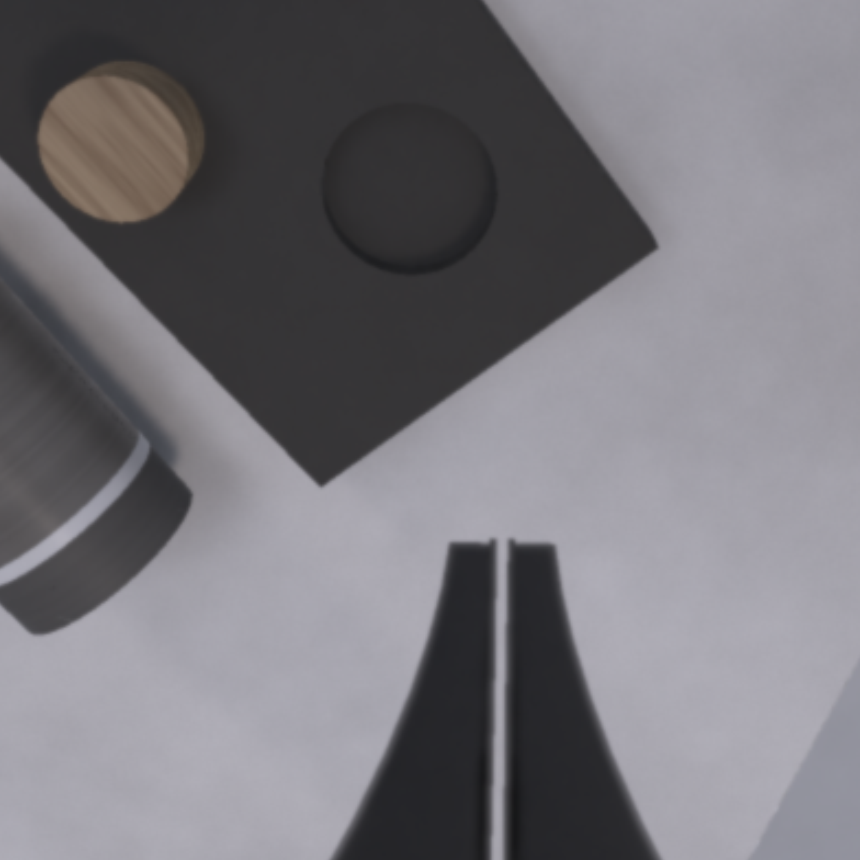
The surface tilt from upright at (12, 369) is 27°.
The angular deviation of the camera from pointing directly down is 27°.
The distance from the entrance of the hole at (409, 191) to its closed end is 0.6 cm.
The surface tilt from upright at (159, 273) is 90°.
